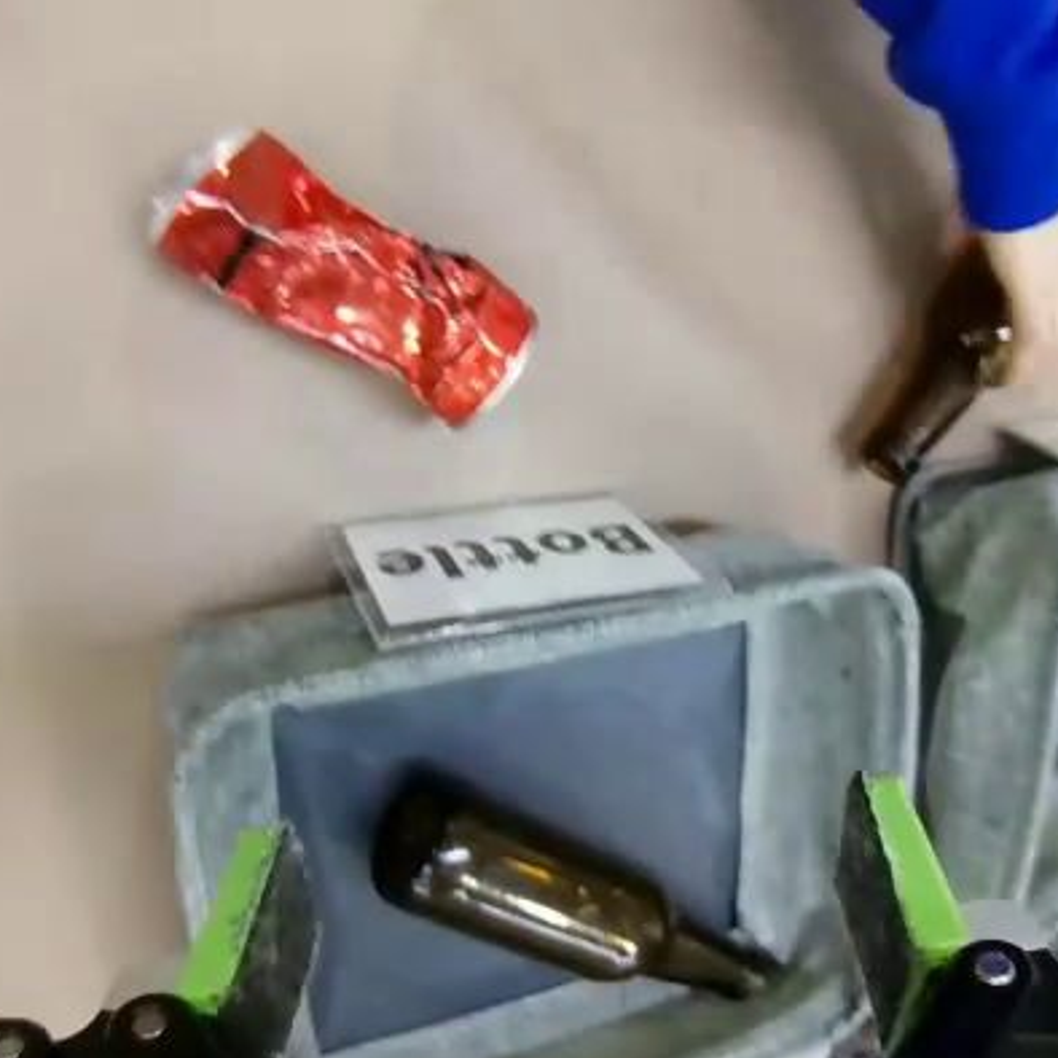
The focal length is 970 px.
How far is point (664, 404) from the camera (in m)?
0.385
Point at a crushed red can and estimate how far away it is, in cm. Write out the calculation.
Position in the image: (256, 226)
Edge pixels: (185, 178), (513, 378)
Apparent size = √((513 - 185)² + (378 - 178)²) = 384 px
Physical size ≈ 12.5 cm
Depth = focal length × physical size / apparent size = 970 × 12.5 / 384 = 31.6 cm
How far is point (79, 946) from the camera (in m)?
0.353
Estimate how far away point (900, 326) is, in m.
0.413
